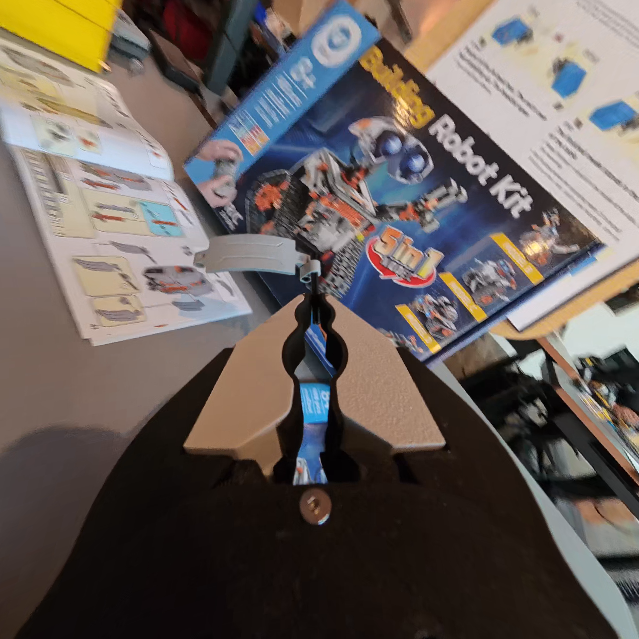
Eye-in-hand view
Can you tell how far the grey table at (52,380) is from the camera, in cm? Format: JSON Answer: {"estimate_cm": 14.3}
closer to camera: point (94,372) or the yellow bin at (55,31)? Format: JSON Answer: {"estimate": "point (94,372)"}
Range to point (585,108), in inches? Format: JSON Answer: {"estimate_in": 9.9}
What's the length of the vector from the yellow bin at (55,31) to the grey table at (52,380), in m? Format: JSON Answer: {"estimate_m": 0.413}
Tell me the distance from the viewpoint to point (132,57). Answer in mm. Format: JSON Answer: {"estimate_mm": 428}
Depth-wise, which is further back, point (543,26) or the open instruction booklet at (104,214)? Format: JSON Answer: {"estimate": "point (543,26)"}
